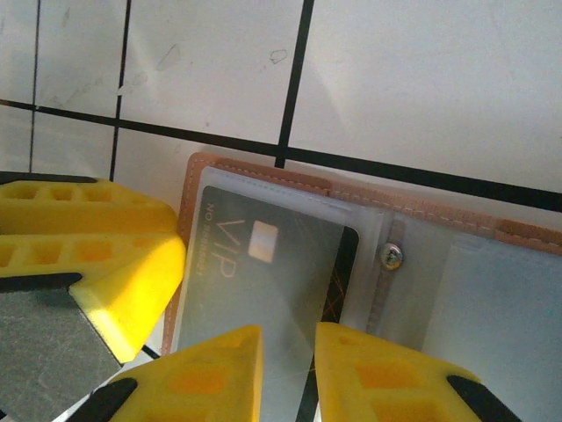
Seen from the gripper's frame, the fingertips reach the thin credit card located at (x=270, y=267) by moving 5 millimetres to the left, 12 millimetres up and 17 millimetres forward.
